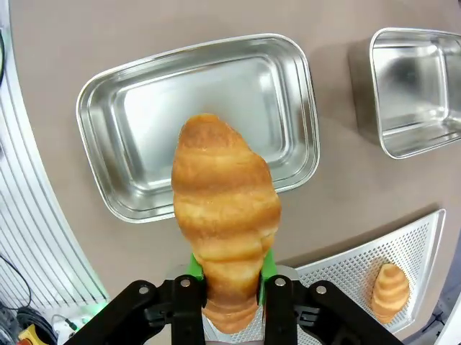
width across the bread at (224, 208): 44 mm
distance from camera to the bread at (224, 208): 104 mm
